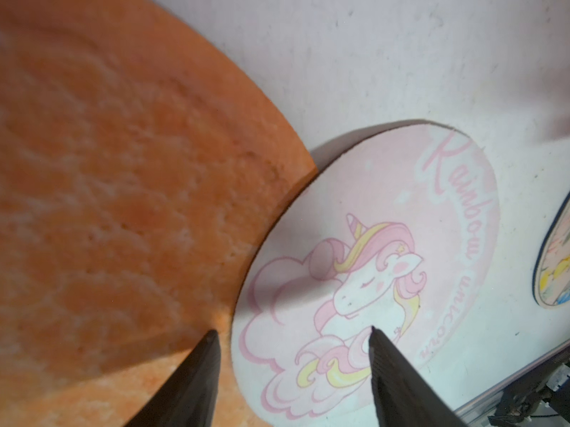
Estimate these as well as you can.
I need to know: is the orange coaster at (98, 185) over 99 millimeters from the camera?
no
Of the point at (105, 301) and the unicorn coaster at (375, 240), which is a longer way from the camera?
the unicorn coaster at (375, 240)
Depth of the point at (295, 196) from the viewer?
91 millimeters
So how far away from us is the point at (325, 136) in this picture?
91 millimeters
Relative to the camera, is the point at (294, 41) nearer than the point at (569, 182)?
yes
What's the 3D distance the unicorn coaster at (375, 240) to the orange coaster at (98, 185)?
111 millimeters
